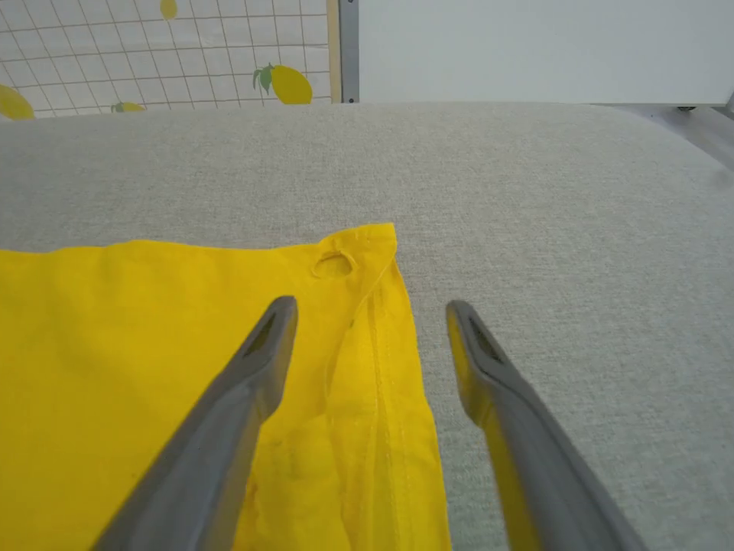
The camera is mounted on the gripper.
Compute the depth difference, point <678, 290> minus point <676, 526>. (Unit: m) A rough figure will do.
0.06 m
If I drew a straight line from point <418, 184> to point <614, 35>, how long would it be? (Unit: m) A rough figure will do.
1.06 m
Tell me the distance from the viewpoint to point <225, 355>. (Unit: m) A rough figure will do.
0.14 m
